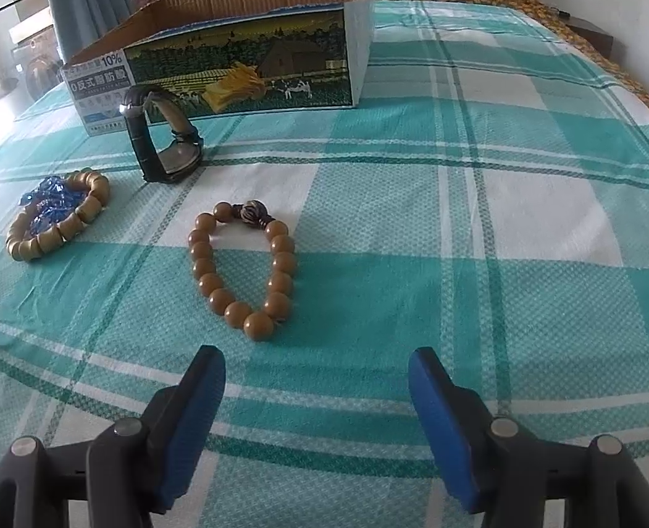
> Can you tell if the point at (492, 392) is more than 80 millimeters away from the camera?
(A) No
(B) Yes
(B) Yes
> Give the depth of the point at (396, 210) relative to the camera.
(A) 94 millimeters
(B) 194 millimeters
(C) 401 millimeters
(B) 194 millimeters
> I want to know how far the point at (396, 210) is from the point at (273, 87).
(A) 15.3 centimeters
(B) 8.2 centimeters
(A) 15.3 centimeters
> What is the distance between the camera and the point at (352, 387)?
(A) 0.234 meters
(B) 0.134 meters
(B) 0.134 meters
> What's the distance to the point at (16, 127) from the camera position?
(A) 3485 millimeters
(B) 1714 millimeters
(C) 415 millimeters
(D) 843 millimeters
(C) 415 millimeters
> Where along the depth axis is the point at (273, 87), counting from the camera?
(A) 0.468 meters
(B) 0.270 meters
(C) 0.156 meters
(B) 0.270 meters
